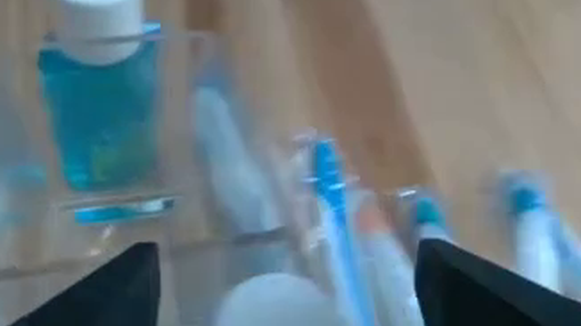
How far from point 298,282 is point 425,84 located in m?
0.17

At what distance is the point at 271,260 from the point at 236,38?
0.337 feet

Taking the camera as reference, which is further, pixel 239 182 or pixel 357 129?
pixel 357 129

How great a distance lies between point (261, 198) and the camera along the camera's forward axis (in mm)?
192

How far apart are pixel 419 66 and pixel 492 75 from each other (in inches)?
1.33

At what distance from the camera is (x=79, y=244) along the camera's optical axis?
7.22 inches

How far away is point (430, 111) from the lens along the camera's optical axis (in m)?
0.24

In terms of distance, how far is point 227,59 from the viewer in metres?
0.24

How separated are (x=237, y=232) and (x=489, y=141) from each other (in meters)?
0.11

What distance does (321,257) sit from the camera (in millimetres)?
192

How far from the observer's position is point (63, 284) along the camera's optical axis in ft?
0.57

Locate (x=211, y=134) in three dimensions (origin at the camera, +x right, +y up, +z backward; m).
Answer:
(-0.028, 0.010, -0.198)

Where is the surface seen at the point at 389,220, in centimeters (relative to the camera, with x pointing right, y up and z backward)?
(3.5, -2.0, -21.0)

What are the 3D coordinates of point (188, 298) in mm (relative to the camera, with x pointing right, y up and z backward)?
(-33, -43, -181)

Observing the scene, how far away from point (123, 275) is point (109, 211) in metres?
0.11

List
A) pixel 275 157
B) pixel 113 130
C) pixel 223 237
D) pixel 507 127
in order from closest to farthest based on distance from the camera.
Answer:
pixel 113 130
pixel 223 237
pixel 275 157
pixel 507 127

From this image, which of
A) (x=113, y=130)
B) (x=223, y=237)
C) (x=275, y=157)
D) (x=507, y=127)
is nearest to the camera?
(x=113, y=130)

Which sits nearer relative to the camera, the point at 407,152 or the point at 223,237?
the point at 223,237

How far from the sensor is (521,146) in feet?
0.80

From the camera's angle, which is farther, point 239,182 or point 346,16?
point 346,16

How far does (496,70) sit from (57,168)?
0.625ft

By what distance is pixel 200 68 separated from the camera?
23.3 cm

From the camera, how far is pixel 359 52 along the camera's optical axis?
255mm
